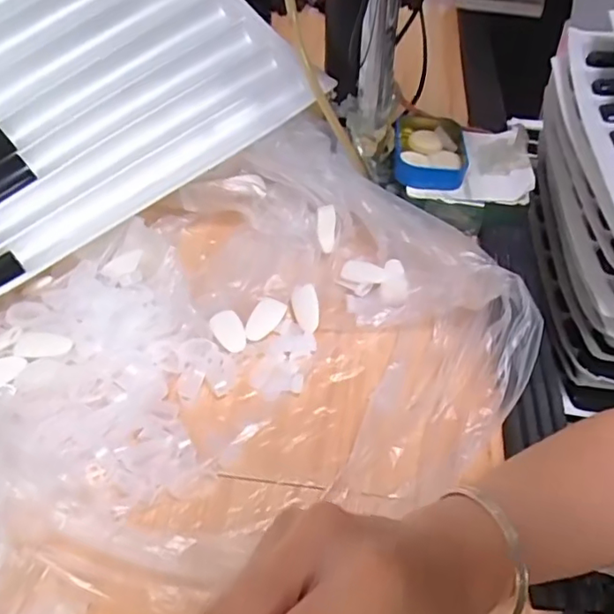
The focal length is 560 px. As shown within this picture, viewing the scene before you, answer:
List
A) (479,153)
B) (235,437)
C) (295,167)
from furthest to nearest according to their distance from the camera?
(479,153) → (295,167) → (235,437)

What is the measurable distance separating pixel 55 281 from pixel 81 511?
0.718 ft

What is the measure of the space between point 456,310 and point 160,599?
0.987ft

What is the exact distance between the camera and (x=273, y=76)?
608 mm

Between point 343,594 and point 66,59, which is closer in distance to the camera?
point 343,594

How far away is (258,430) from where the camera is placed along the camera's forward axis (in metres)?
0.412

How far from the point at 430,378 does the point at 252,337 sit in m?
0.147

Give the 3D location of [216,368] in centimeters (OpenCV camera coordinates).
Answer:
(-7.1, 4.8, 44.3)

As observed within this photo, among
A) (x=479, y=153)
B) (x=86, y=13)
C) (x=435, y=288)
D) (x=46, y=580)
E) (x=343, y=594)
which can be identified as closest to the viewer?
(x=343, y=594)

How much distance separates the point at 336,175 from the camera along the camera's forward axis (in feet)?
1.745

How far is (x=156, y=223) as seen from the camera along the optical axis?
570 mm

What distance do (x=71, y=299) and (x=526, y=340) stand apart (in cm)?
36.7

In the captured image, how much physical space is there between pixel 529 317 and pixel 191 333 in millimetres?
262

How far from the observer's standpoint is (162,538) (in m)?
0.341

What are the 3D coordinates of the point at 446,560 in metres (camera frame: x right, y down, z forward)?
(0.051, 0.092, 0.203)

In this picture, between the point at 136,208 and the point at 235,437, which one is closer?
the point at 235,437

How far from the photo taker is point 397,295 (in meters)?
0.479

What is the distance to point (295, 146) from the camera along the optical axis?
21.67 inches

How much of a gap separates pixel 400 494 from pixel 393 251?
0.754 feet

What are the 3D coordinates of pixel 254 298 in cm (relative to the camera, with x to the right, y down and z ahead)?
(-4.7, -0.8, 50.3)

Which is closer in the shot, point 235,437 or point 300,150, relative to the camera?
point 235,437

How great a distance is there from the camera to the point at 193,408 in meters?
0.422

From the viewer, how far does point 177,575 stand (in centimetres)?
33.1
